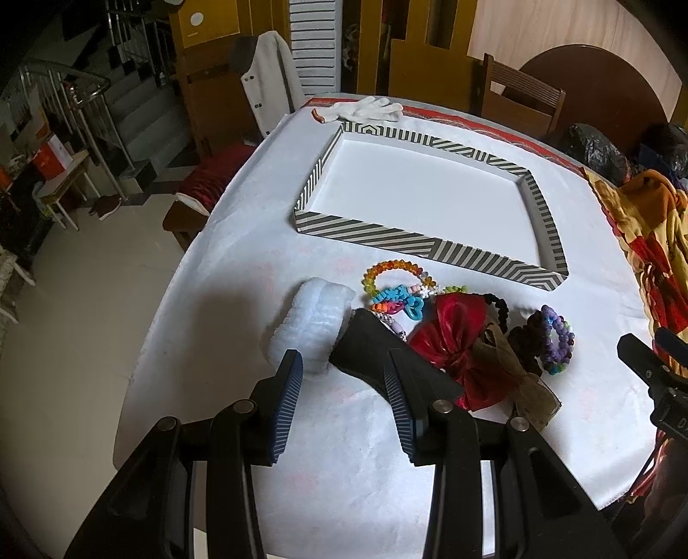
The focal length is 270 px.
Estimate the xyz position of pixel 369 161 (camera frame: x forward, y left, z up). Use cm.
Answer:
(35.9, -3.6, 18.8)

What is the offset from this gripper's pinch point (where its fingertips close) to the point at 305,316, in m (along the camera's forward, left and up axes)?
(0.072, 0.030, 0.013)

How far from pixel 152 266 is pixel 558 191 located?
168.0 cm

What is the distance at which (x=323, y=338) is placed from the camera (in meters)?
0.196

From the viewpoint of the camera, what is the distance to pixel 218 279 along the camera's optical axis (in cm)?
25.8

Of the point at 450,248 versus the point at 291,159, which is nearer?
the point at 450,248

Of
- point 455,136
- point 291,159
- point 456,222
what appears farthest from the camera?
point 455,136

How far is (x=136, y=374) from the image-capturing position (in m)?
0.201

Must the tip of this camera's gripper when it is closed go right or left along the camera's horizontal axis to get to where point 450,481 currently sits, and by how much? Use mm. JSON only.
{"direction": "right", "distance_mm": 25}

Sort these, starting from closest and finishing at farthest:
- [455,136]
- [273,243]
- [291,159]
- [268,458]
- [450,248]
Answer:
[268,458], [450,248], [273,243], [291,159], [455,136]

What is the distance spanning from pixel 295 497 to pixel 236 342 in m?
0.147

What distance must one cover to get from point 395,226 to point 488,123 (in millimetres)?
514

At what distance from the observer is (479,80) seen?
652mm

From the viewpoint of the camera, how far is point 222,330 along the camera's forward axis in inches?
9.08

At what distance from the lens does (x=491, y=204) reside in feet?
1.077

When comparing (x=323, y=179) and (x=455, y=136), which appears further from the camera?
(x=455, y=136)

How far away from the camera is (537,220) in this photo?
307mm

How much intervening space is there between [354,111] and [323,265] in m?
0.383

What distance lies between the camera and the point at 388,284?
25.9cm

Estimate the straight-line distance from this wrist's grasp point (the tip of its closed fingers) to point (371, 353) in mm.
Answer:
64

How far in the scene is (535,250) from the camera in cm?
29.0

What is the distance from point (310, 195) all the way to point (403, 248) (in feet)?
0.404

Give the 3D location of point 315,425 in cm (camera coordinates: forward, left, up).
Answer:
(19.3, 2.3, -11.1)

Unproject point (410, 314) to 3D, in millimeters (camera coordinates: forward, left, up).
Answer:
(240, -60, -24)

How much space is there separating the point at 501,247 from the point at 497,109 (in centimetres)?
82.9

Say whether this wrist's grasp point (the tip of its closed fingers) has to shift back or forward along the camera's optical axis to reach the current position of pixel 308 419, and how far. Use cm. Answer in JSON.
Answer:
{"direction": "forward", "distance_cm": 6.5}

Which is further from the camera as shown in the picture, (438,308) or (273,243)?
(273,243)
